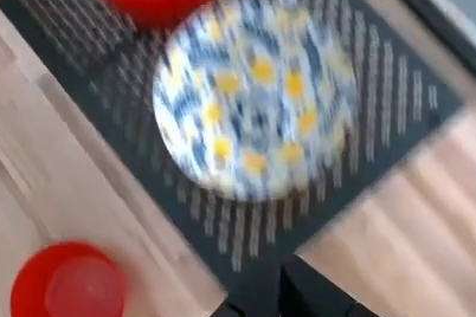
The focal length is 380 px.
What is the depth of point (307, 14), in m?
0.22
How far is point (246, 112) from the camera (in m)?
0.24
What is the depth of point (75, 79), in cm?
30.1
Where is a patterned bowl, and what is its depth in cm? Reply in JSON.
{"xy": [255, 82], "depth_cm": 24.4}
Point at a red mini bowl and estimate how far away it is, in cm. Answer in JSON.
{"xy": [68, 290], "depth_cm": 43.0}
